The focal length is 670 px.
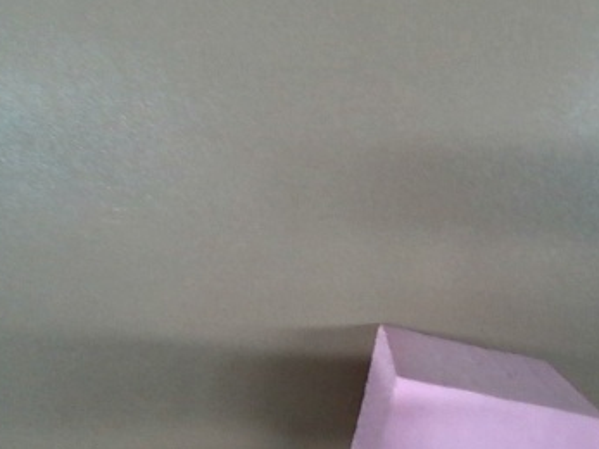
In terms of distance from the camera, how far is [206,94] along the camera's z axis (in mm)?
237

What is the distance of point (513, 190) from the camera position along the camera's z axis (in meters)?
0.237

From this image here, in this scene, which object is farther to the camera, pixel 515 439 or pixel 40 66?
pixel 40 66

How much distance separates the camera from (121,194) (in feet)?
0.793

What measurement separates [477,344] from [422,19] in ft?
0.388

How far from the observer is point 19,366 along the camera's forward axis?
25.0cm

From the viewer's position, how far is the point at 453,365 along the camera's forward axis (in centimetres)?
20.9

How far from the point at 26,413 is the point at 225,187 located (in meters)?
0.112

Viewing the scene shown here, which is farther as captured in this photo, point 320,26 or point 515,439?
point 320,26

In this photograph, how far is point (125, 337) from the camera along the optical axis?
24.7 cm

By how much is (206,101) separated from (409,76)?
0.072 meters

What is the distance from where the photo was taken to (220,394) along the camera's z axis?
24.8 cm

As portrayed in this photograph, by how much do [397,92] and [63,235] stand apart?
13.0 centimetres

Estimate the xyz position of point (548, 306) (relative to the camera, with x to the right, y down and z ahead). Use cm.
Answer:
(9.2, 3.0, 24.1)

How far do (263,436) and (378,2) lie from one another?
0.532 ft

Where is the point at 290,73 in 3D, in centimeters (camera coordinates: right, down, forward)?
(-0.3, -5.3, 23.5)

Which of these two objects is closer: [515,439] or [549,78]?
[515,439]

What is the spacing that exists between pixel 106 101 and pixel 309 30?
75 millimetres

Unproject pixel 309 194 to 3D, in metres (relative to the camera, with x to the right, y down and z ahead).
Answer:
(0.004, -0.011, 0.240)

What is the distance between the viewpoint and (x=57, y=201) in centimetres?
24.3

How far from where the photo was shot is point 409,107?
0.235 metres
